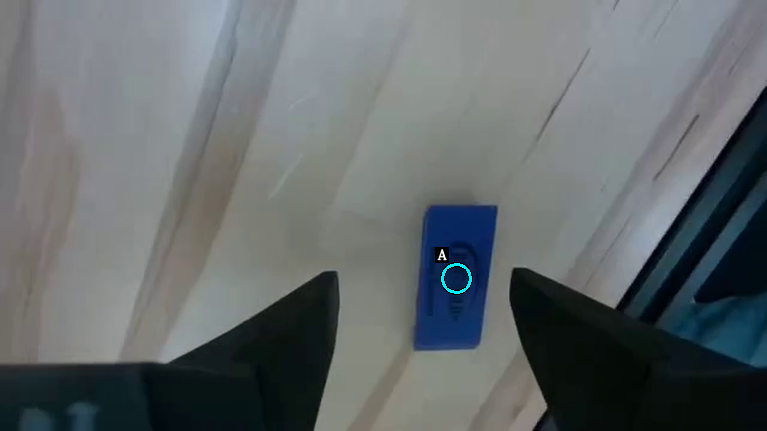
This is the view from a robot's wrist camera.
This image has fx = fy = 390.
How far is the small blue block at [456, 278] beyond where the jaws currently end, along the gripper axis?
0.7 centimeters

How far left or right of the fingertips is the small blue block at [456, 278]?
Right 1.0 centimeters

